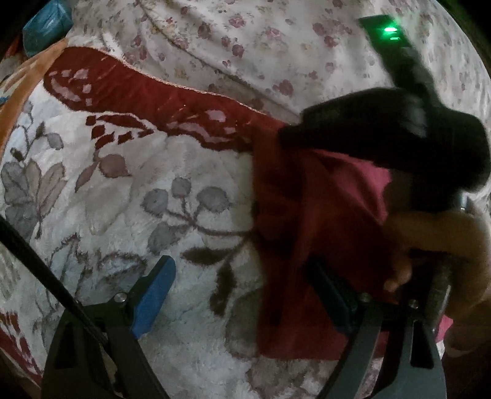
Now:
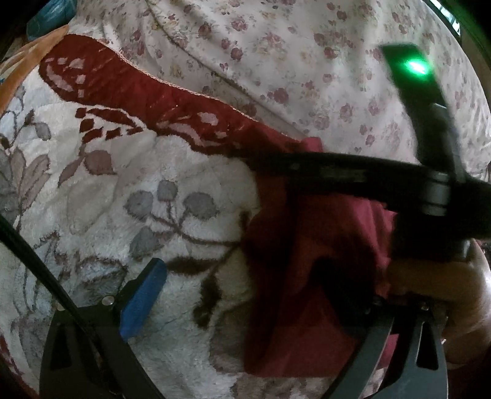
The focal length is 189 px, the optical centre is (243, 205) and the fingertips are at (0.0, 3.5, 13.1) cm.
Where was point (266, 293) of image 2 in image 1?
[278, 279]
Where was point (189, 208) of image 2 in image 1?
[203, 202]
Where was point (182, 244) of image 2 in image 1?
[198, 236]
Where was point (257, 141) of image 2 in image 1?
[266, 134]
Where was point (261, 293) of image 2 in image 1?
[273, 279]
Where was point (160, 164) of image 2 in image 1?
[172, 163]
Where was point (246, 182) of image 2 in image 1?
[256, 174]
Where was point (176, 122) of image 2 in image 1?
[185, 121]
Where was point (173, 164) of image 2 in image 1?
[185, 162]
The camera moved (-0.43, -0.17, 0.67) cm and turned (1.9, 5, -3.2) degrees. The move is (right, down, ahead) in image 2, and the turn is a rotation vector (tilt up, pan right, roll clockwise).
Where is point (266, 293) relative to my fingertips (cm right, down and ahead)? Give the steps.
In image 1: (278, 279)
Lens distortion: small
Without the rotation = (278, 279) rotated by (-1.9, -5, 3.2) degrees = (257, 287)
Shift in x = 257 − 266 = -9 px, too small to triangulate
Depth by eye ≈ 11.1 cm
Right of the camera ≈ 1.5 cm
Down from the camera ≈ 5.6 cm
Offset = (right, down, depth) − fingertips = (1.5, 5.6, 11.1) − (0.0, 3.5, 13.1) = (1.5, 2.1, -2.0) cm
Between the fingers? maybe
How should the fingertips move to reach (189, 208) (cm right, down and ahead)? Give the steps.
In image 1: (203, 202)
Lens distortion: small
Without the rotation = (203, 202) rotated by (-1.9, -5, 3.2) degrees = (185, 206)
Shift in x = 185 − 189 = -4 px, too small to triangulate
Depth by eye ≈ 13.8 cm
Right of the camera = (x − centre x) × depth ÷ focal length = (189 − 243) × 13.8 ÷ 189 = -3.9 cm
Down from the camera = (y − centre y) × depth ÷ focal length = (208 − 205) × 13.8 ÷ 189 = 0.2 cm
Offset = (right, down, depth) − fingertips = (-3.9, 0.2, 13.8) − (0.0, 3.5, 13.1) = (-3.9, -3.3, 0.7) cm
Between the fingers? no
